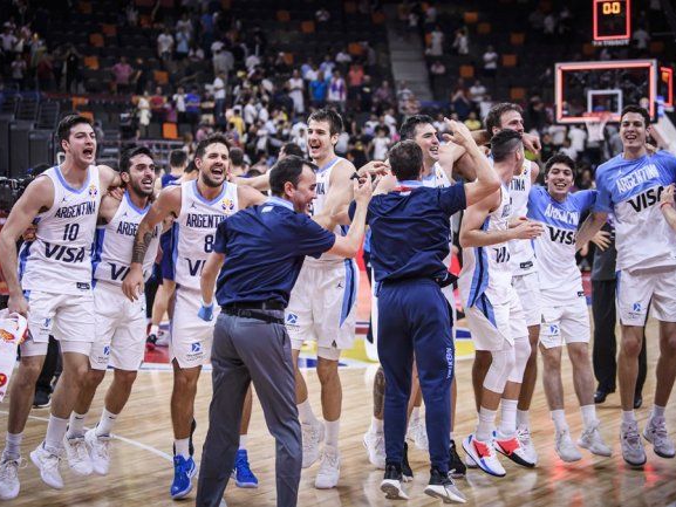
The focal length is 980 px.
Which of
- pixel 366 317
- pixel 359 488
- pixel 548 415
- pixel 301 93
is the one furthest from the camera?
pixel 301 93

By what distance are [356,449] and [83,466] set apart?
6.59ft

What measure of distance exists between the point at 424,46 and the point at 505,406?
80.6ft

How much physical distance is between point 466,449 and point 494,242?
1.55m

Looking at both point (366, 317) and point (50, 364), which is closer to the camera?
point (50, 364)

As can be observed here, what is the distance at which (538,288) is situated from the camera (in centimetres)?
720

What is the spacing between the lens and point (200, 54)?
25585mm

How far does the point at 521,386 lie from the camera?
7272mm

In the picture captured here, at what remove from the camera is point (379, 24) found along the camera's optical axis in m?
30.2

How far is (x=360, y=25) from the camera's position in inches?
1174

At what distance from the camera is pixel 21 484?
653 cm

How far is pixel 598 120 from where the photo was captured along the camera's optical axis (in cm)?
1898

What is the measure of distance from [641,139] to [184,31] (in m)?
20.4

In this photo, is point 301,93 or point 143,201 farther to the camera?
point 301,93

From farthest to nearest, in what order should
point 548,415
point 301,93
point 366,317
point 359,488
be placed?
1. point 301,93
2. point 366,317
3. point 548,415
4. point 359,488

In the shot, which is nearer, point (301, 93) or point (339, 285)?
point (339, 285)

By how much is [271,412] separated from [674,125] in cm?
2200

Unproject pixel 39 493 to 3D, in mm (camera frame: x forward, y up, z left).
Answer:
(6293, -1544, 1921)

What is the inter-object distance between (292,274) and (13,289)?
192cm

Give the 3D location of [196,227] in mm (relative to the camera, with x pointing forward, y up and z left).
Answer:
(6483, 171, 940)

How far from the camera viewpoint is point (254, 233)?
529 cm

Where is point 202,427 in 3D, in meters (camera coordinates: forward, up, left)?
(7.99, -1.43, 1.11)

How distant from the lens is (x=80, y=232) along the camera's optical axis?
21.7 ft
